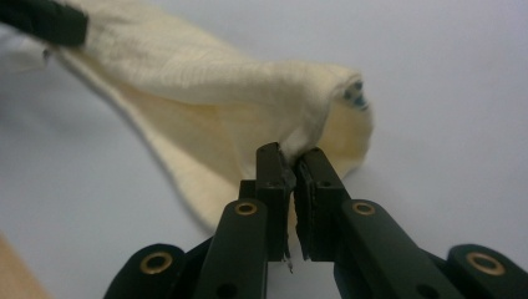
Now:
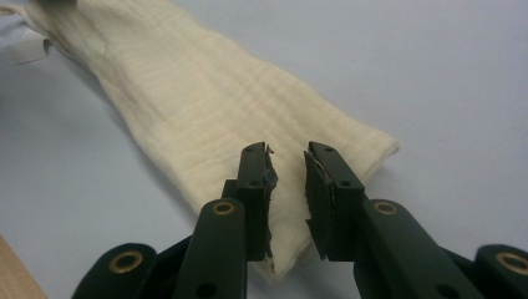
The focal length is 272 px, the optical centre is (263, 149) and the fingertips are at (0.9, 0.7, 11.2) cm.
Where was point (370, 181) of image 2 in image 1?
[346, 180]
